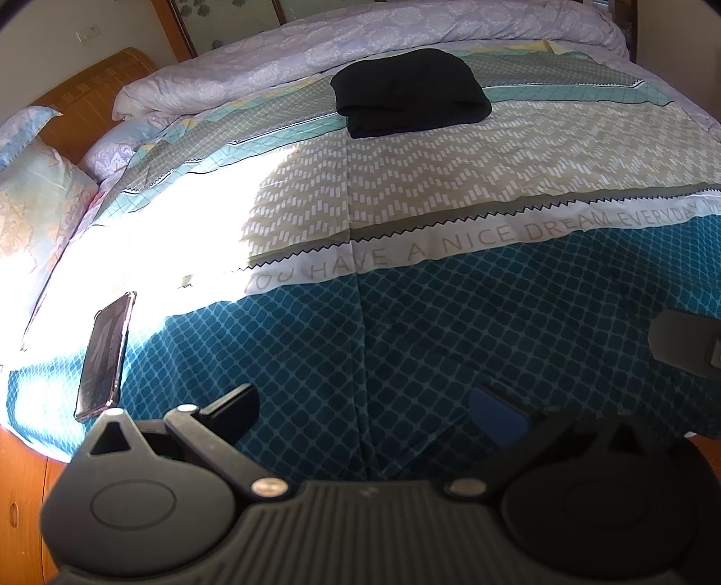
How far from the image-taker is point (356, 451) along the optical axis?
0.179 meters

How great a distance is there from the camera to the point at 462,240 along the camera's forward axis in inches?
10.45

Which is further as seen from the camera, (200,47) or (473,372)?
(200,47)

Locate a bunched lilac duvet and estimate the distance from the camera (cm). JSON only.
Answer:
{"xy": [360, 40], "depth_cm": 76.8}

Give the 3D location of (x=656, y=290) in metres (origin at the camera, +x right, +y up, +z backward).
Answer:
(0.220, 0.015, -0.186)

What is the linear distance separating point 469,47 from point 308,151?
65.2 cm

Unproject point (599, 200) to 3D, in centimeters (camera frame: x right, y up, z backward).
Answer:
(22.6, 10.7, -26.1)

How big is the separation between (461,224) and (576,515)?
0.261 meters

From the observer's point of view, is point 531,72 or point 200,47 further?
point 200,47

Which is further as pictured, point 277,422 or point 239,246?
point 239,246

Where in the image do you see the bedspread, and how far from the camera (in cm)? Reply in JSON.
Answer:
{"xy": [495, 324], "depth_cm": 21.2}

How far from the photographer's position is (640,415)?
0.146 meters

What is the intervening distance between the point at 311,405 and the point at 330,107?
1.807 feet

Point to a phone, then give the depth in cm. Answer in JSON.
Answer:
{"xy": [105, 355], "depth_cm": 28.0}

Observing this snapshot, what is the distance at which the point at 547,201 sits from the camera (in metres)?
0.274

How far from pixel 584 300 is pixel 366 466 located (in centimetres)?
18.4

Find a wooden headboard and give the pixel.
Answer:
[90, 99]

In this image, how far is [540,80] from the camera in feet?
1.548

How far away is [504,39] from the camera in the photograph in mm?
714

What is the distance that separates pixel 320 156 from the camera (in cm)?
41.8

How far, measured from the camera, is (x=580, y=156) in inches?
12.12
